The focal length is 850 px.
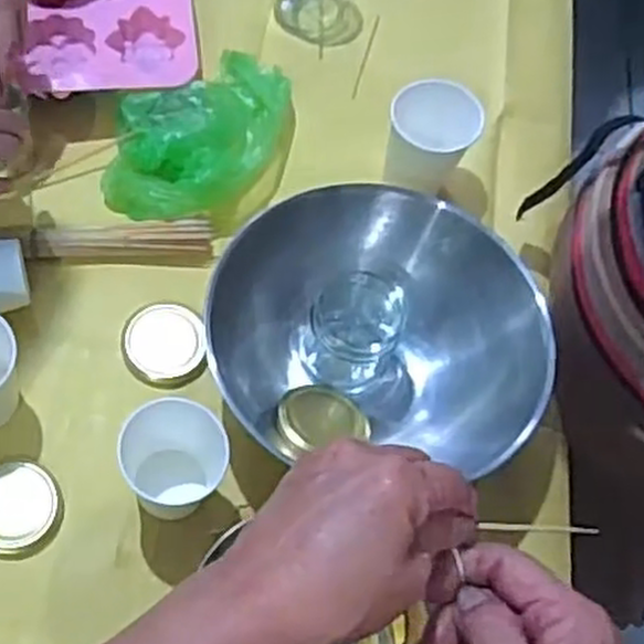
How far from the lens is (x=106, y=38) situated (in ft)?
2.409

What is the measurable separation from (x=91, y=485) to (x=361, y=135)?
1.348 ft

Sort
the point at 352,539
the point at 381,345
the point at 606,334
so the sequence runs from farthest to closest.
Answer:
the point at 381,345
the point at 606,334
the point at 352,539

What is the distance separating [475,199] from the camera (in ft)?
2.569

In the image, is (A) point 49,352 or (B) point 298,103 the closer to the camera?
(A) point 49,352

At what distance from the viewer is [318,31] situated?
84.9 centimetres

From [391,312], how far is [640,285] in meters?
0.170

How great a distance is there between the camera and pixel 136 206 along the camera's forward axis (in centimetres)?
72.0

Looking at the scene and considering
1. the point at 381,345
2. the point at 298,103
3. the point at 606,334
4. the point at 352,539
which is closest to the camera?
the point at 352,539

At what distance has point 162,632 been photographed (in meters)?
0.330

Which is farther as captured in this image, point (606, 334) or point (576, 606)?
point (606, 334)

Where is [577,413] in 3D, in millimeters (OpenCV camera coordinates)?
(212, 80, 773)

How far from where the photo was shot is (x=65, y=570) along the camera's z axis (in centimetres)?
59.1

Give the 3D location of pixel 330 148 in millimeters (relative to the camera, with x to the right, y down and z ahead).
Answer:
(4, -160, 808)

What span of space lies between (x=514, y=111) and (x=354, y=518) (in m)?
0.575

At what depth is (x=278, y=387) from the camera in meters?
0.672

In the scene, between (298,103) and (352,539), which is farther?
(298,103)

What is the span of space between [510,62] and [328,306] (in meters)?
0.346

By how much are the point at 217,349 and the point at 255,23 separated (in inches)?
15.71

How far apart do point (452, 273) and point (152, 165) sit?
0.849 feet

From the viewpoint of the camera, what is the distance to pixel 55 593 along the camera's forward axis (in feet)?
1.917

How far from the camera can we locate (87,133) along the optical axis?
77.3 cm

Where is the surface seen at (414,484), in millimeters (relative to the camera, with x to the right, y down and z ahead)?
(35, 66, 351)
